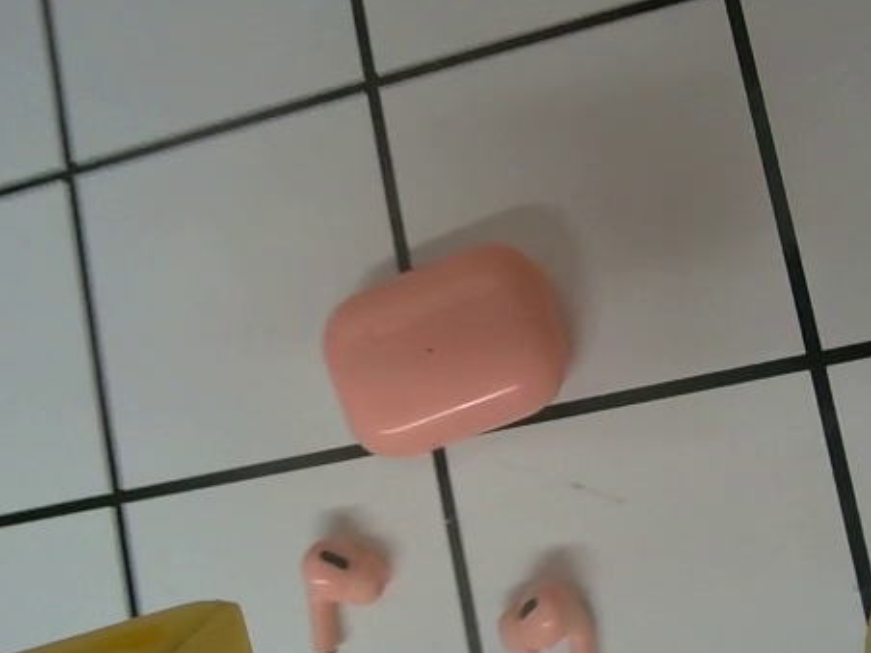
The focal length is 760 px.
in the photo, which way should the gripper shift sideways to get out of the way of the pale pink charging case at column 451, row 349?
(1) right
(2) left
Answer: 1
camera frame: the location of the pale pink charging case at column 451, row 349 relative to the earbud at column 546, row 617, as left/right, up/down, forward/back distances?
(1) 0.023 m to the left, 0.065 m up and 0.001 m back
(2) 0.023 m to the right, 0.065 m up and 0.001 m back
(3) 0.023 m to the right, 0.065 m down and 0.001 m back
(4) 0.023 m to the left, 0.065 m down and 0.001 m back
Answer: 1
